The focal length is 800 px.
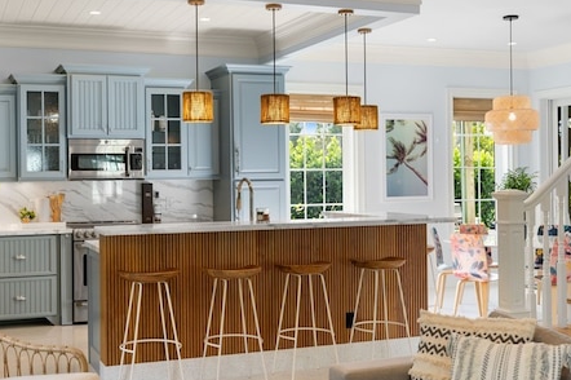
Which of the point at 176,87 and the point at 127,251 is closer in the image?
the point at 127,251

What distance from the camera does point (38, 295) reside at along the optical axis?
7.35 metres

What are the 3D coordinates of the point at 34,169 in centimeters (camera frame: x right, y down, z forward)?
(-238, -19, 754)

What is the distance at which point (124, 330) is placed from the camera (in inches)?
207

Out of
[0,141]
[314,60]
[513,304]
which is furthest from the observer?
[314,60]

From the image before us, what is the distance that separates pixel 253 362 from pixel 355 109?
2086 millimetres

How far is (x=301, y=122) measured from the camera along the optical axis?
347 inches

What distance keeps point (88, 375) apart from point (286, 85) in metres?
5.33

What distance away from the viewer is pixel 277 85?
814 centimetres

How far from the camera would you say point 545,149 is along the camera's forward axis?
964 cm

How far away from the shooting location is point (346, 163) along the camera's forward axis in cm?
909

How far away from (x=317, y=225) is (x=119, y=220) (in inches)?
119

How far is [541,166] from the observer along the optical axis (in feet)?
31.6

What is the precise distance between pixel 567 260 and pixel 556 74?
3586 millimetres

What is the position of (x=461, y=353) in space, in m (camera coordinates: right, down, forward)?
(0.66, 0.61, 3.01)

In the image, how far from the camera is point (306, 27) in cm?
725

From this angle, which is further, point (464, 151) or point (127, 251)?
point (464, 151)

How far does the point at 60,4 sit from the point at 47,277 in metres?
2.49

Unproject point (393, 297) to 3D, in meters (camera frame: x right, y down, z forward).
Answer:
(0.82, 0.82, 6.09)

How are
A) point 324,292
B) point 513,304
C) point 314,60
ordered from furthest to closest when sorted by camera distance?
point 314,60, point 324,292, point 513,304

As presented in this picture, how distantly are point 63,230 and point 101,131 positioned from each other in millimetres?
1023

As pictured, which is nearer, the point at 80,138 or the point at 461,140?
the point at 80,138

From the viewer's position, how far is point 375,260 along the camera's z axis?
5.83 meters
